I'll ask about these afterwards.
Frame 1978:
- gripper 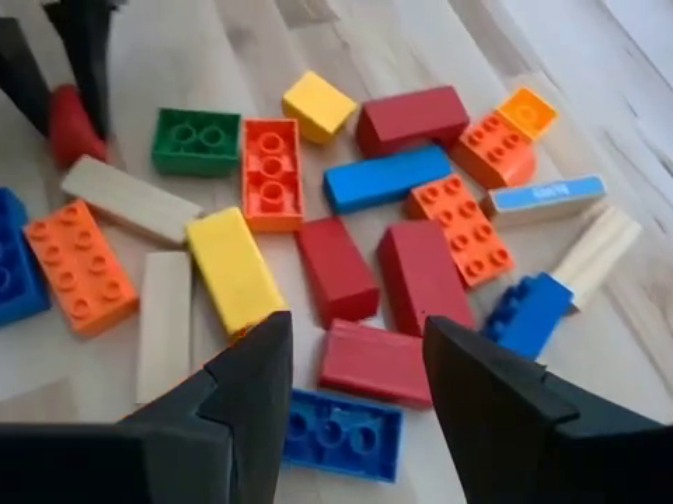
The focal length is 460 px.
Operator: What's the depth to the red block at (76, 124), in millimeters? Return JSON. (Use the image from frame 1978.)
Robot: {"result_mm": 239}
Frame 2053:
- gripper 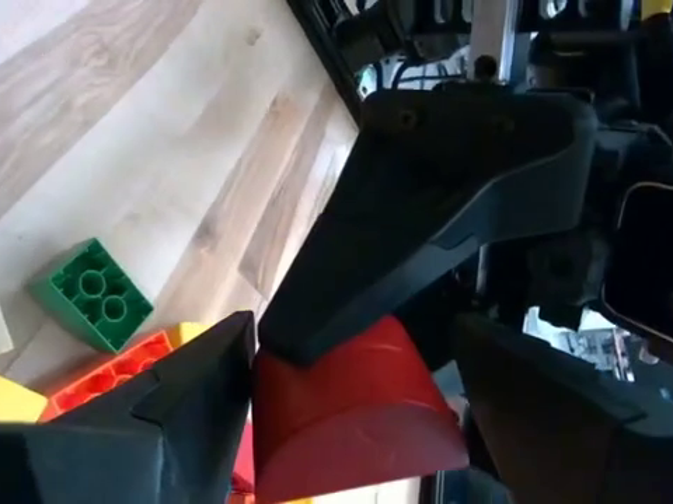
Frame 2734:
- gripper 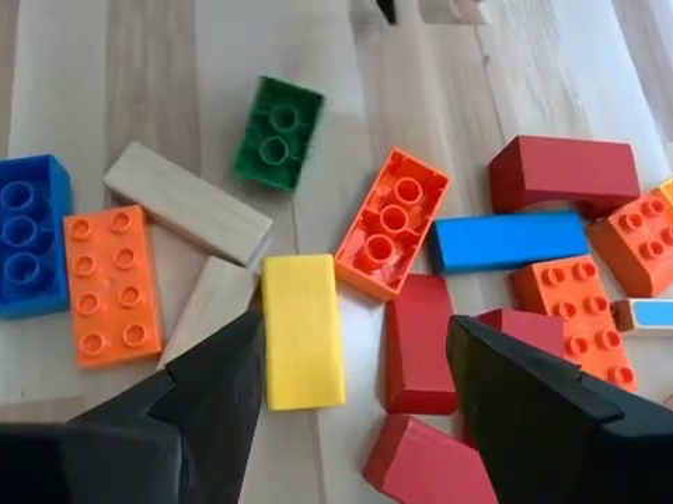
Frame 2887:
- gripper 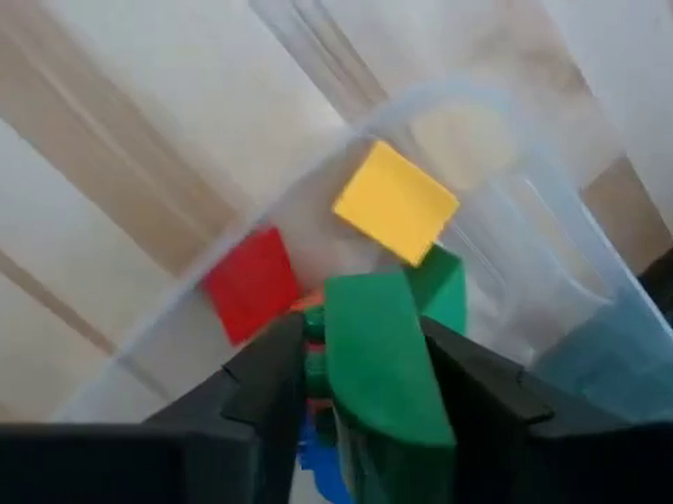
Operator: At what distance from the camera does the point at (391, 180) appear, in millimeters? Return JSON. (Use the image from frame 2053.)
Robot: {"result_mm": 112}
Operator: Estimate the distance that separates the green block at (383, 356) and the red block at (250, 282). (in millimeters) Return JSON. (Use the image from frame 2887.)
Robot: {"result_mm": 101}
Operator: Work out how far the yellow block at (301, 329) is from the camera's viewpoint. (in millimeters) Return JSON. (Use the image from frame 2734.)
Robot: {"result_mm": 177}
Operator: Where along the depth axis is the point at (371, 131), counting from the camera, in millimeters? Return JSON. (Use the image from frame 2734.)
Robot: {"result_mm": 242}
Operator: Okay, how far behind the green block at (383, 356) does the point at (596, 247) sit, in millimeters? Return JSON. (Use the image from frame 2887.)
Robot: {"result_mm": 134}
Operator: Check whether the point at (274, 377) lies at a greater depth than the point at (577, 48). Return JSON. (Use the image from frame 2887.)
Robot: {"result": false}
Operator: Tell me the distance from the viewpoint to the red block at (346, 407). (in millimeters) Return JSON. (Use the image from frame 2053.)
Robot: {"result_mm": 75}
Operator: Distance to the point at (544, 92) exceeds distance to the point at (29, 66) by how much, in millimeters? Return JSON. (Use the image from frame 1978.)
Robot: {"result_mm": 92}
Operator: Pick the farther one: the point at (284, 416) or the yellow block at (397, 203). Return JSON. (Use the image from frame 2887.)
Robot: {"result": "yellow block at (397, 203)"}
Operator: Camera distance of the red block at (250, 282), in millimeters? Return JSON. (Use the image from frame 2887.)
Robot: {"result_mm": 175}
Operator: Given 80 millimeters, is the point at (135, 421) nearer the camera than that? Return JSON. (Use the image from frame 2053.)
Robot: {"result": true}
